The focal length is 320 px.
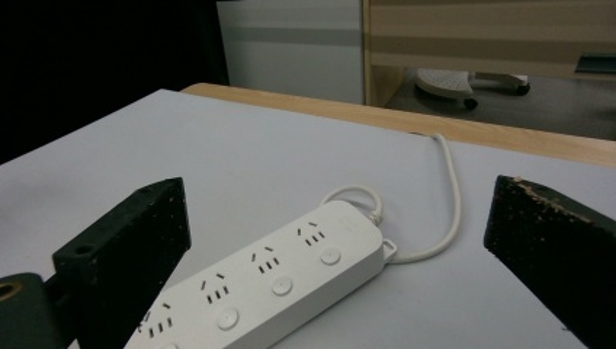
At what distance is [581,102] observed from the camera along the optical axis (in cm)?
175.8

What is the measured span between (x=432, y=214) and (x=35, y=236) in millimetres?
435

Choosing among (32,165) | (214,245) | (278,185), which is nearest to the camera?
(214,245)

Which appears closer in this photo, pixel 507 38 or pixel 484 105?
pixel 507 38

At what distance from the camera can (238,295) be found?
0.733 feet

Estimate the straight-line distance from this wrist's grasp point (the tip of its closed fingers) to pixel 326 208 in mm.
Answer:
170

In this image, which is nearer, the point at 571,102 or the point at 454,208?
the point at 454,208

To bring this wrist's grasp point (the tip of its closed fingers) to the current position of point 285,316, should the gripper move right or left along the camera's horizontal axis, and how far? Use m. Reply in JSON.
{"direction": "left", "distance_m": 0.024}

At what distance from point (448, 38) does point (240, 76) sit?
3.610 ft

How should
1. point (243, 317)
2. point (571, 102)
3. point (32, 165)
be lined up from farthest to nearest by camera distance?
1. point (571, 102)
2. point (32, 165)
3. point (243, 317)

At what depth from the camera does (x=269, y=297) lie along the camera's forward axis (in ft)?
0.72

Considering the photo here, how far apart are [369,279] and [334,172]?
6.04 inches

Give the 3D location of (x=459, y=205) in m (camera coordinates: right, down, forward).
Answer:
(0.143, 0.030, 0.296)

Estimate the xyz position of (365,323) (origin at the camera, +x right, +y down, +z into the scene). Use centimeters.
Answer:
(4.3, 11.0, 23.2)

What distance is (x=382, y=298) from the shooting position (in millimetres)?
246

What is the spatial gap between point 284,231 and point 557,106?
209.6 centimetres

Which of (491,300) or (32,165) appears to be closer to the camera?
(491,300)

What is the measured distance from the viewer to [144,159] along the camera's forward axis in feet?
1.54

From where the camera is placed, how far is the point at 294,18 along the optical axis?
1.48m

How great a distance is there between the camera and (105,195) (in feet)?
1.33

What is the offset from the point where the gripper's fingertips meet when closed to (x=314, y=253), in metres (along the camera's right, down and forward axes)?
(-0.003, 0.055, 0.131)

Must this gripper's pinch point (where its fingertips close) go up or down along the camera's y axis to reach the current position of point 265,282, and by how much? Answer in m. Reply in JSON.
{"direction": "down", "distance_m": 0.072}

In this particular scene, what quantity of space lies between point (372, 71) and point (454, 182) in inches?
53.23

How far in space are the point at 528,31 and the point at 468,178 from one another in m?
1.17

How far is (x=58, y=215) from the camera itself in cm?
38.3

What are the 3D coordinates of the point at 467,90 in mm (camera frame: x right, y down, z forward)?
(936, -490, 1844)

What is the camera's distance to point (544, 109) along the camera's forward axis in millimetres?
1739
